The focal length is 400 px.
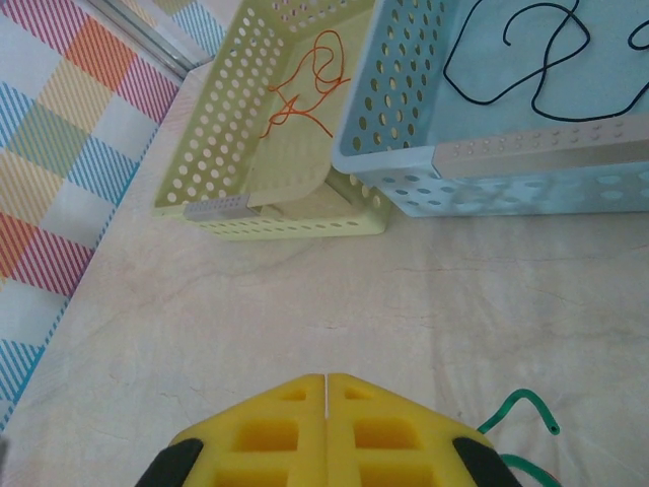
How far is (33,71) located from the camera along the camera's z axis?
0.607 meters

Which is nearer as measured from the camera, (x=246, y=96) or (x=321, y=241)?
(x=321, y=241)

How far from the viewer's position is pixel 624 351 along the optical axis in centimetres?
17.6

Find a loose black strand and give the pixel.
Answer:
(546, 67)

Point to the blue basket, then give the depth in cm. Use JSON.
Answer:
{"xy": [507, 187], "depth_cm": 20.0}

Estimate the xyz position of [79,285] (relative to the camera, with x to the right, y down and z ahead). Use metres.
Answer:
(-0.372, 0.063, 0.613)

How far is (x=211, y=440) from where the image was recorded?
2.49 inches

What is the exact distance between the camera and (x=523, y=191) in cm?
20.0

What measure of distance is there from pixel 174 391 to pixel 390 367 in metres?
0.219

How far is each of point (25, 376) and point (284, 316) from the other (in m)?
0.563

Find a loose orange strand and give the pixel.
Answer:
(309,85)

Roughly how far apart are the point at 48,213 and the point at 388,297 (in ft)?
2.013

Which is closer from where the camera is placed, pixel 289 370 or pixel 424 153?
pixel 424 153

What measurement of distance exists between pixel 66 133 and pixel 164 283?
0.380m

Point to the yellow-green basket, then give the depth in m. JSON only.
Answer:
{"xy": [204, 163], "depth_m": 0.396}

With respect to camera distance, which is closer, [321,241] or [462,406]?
[462,406]

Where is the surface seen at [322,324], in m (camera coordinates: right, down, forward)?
(0.002, 0.057, 0.288)

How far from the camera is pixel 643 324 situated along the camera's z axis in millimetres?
176

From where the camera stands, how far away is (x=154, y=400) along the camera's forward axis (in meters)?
0.374

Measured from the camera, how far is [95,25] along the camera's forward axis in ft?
2.180

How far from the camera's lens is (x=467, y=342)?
0.722 ft
